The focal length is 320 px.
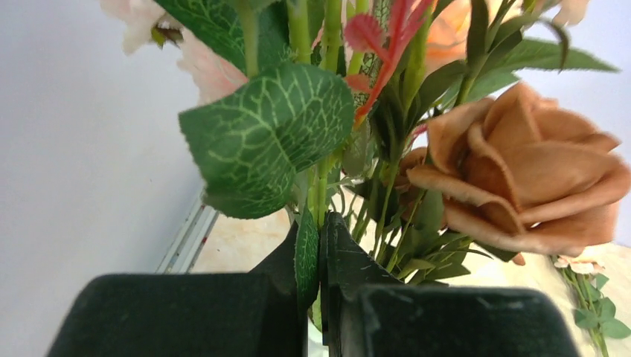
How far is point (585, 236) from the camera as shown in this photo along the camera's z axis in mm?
78

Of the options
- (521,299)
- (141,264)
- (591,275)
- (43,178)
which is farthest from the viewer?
(591,275)

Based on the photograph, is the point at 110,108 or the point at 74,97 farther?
the point at 110,108

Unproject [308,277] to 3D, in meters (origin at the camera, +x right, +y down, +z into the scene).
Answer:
(-0.004, 0.029, 0.094)

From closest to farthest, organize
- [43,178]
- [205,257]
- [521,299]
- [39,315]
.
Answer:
[521,299] → [43,178] → [39,315] → [205,257]

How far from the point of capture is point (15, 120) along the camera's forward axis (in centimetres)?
20.5

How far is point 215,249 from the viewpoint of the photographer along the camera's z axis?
48.5 cm

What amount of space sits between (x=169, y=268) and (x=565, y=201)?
0.497m

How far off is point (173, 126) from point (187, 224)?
174 millimetres

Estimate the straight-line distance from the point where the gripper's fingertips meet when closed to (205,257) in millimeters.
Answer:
378

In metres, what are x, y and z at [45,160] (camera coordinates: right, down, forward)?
(-0.205, -0.014, 0.236)

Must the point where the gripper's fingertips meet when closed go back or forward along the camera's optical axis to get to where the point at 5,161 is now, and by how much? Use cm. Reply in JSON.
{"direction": "forward", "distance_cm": 5.7}

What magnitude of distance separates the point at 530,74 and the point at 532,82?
0.015 metres

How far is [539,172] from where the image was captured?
0.079 meters

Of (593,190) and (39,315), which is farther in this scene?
(39,315)

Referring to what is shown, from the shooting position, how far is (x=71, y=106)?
247mm

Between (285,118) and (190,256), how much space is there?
471 mm

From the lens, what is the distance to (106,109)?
0.288 meters

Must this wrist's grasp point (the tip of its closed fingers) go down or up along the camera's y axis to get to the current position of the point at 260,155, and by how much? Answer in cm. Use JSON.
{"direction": "up", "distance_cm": 2.4}

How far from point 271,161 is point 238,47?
0.104 ft

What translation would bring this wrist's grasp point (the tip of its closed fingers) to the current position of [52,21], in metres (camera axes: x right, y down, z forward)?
(-0.180, -0.125, 0.064)

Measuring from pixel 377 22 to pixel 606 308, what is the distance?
0.699 meters

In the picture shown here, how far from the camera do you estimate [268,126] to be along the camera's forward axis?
0.199 feet

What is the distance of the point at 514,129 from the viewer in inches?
3.30

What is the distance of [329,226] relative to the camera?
124 mm

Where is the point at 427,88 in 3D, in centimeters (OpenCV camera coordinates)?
(4.1, -3.5, 12.3)

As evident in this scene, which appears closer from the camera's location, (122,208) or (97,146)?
(97,146)
